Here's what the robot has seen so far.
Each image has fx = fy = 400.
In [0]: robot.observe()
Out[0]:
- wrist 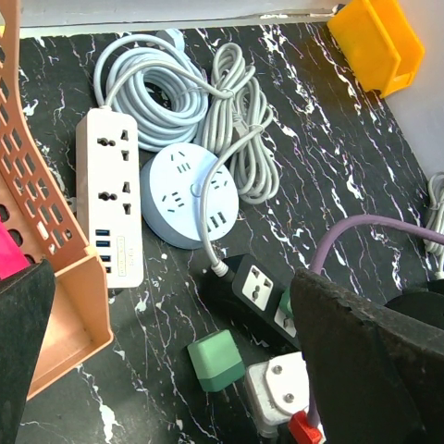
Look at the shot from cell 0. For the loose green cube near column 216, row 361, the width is 4.5 cm.
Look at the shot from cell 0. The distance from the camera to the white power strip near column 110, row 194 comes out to 34.6 cm.
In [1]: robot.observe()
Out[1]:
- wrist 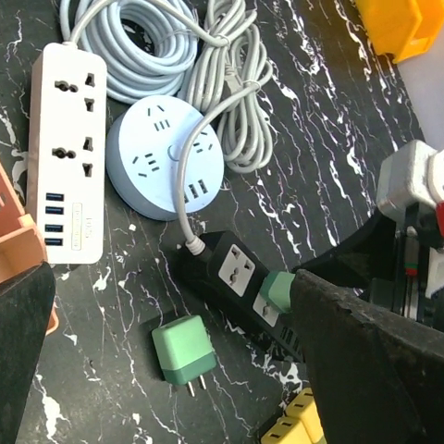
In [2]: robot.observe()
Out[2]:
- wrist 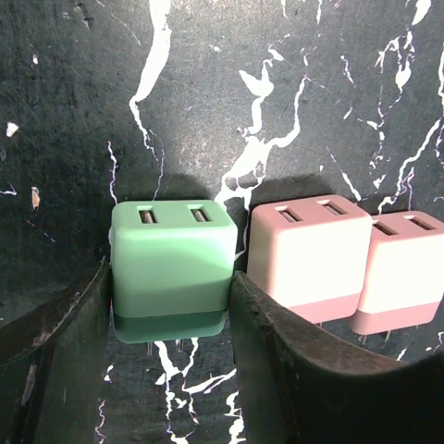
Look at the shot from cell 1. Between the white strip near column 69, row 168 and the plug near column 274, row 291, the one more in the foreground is the white strip.
